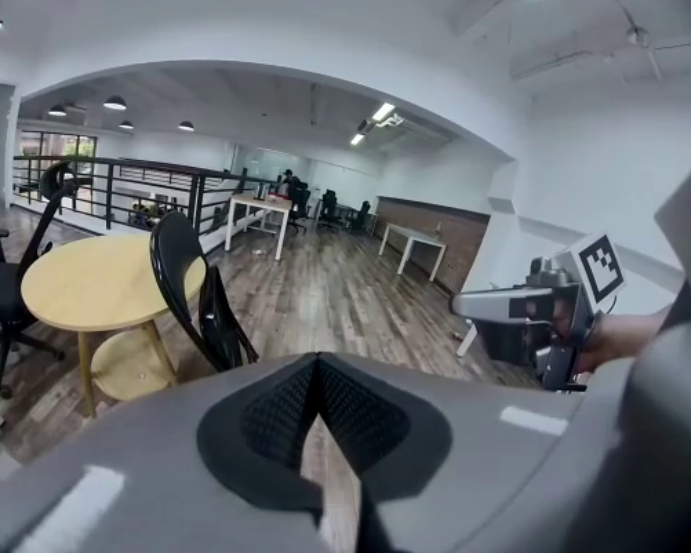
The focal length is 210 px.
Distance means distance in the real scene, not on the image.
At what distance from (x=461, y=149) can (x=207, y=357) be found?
4.591m

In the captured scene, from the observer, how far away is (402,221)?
528.7cm

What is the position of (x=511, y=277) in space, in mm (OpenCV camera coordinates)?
(2131, 61, 2386)

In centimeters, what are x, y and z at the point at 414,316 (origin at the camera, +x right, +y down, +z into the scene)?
(80.0, 46.8, 240.2)

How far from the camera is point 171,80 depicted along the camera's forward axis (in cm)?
278.5

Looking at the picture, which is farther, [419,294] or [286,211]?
[419,294]

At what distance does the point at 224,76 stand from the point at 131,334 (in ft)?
19.319

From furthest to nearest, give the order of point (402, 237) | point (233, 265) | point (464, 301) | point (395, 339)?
point (402, 237), point (233, 265), point (395, 339), point (464, 301)

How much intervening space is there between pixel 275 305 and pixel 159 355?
1.240m

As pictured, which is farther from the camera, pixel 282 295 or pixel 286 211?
pixel 286 211

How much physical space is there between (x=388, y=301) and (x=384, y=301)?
2.72 inches

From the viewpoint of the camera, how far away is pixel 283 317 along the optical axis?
5.456 ft

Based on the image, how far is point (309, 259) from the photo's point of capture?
3.098 m

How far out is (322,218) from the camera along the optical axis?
567.2 centimetres

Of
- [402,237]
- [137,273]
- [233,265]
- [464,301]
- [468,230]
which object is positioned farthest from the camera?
[402,237]

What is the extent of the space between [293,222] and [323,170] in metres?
2.051

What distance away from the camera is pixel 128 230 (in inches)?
67.38

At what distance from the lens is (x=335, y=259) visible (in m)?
3.469

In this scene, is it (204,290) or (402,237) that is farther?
(402,237)

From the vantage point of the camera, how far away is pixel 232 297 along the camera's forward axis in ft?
5.435

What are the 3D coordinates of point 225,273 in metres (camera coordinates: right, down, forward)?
(-1.250, -0.010, 1.963)

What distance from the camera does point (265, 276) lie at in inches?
86.49

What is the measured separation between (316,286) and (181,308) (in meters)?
2.006
